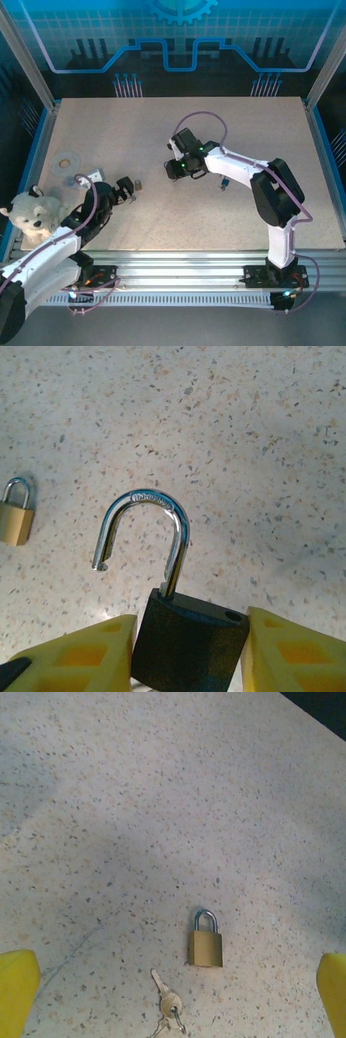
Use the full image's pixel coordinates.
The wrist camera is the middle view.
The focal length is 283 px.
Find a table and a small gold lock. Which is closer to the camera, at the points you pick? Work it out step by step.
Table: at (299, 454), depth: about 14.2 cm
Small gold lock: at (12, 521), depth: about 17.7 cm
Depths: 14.2 < 17.7
Answer: table
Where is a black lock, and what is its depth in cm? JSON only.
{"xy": [190, 638], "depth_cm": 8.2}
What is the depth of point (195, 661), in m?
0.08
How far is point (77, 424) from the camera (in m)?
0.18
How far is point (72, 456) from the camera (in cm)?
17.7
